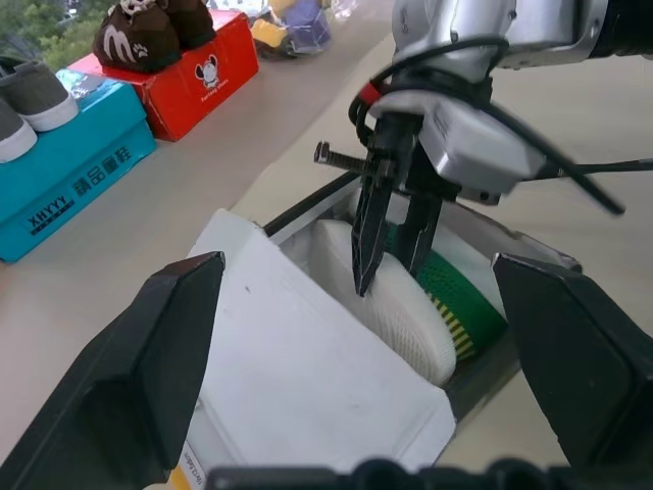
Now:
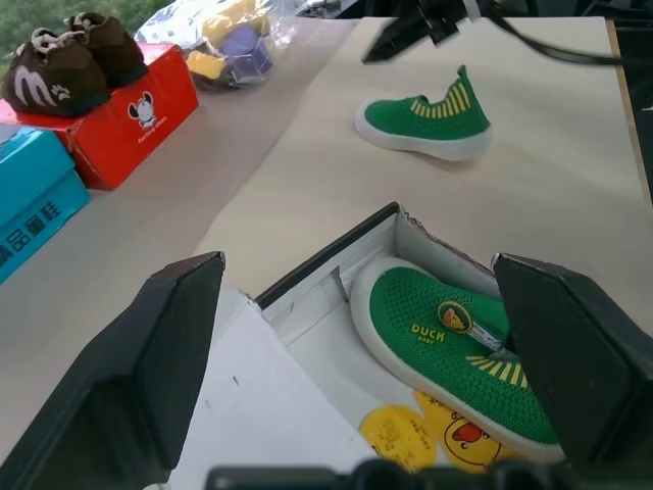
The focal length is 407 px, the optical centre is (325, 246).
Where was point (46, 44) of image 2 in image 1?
[132, 7]
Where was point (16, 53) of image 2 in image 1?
[107, 13]
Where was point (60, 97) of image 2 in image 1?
[139, 55]
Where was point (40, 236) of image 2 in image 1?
[113, 174]
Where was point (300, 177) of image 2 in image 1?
[341, 143]
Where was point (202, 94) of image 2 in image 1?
[262, 61]
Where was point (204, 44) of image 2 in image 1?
[269, 13]
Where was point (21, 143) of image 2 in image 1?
[105, 93]
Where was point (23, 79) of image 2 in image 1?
[111, 36]
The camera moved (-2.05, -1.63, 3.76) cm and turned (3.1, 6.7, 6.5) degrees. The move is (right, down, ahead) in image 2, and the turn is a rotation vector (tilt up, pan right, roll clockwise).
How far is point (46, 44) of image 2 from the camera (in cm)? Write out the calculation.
Match in image 1: (132, 7)
Lens distortion: small
Corrected for the turn = (132, 7) rotated by (-3.1, -6.7, -6.5) degrees = (51, 47)
Parallax in x = 51 - 46 = 5 px, too small to triangulate
Depth by eye ~ 37.3 cm
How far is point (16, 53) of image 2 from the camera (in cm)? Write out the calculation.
Match in image 1: (107, 13)
Lens distortion: small
Corrected for the turn = (107, 13) rotated by (-3.1, -6.7, -6.5) degrees = (23, 55)
Parallax in x = 23 - 16 = 7 px, too small to triangulate
Depth by eye ~ 38.2 cm
